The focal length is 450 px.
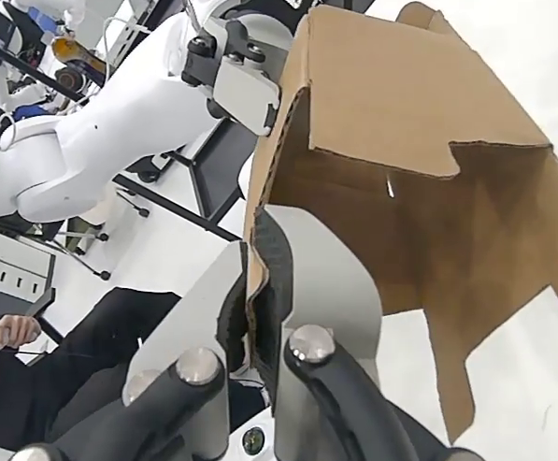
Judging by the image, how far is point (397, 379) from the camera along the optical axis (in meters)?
0.37

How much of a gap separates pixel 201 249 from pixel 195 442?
1776mm

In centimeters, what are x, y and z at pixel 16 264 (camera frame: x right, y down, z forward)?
(-121.1, 17.5, 200.7)

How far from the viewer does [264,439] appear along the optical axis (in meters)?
0.74

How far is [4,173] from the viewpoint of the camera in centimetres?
46.0

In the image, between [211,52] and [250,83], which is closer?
[250,83]

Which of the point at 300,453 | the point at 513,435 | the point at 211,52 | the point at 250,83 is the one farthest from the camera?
the point at 513,435

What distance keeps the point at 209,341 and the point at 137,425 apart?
2.1 cm

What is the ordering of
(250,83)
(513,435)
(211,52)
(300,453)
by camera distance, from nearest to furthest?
(300,453), (250,83), (211,52), (513,435)

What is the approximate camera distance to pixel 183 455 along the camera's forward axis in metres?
0.08

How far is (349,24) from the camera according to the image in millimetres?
182

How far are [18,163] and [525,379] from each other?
0.50 metres

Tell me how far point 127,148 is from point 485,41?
1.246 ft

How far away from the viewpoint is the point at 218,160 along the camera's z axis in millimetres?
1160

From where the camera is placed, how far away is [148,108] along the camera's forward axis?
0.41m

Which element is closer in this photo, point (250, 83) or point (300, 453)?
point (300, 453)

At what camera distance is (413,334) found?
1.236 ft

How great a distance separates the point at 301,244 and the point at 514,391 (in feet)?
0.91

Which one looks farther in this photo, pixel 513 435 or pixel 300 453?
pixel 513 435

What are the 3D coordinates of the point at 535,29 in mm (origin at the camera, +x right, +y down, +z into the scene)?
(235, -182, 410)

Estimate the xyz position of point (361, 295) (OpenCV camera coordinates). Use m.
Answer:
(0.015, 0.014, 0.090)

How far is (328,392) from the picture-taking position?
7.6 cm

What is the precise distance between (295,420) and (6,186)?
49.0cm
